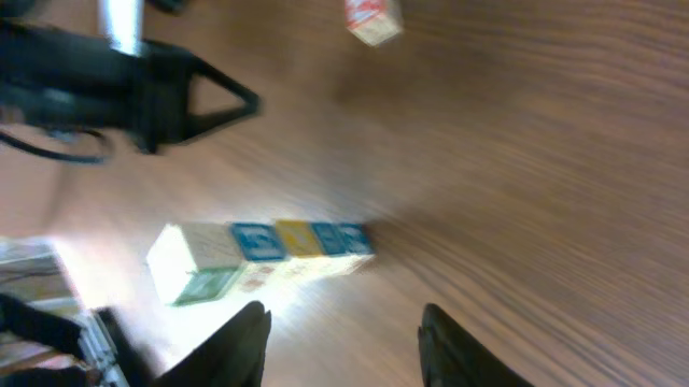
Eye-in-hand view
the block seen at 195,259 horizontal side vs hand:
left
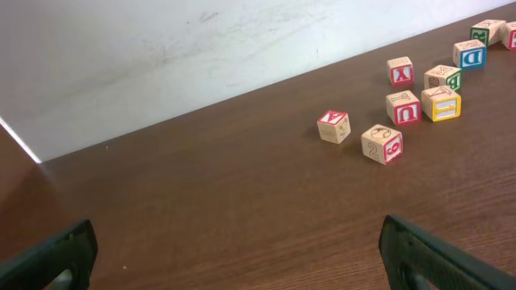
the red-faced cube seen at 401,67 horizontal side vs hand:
right
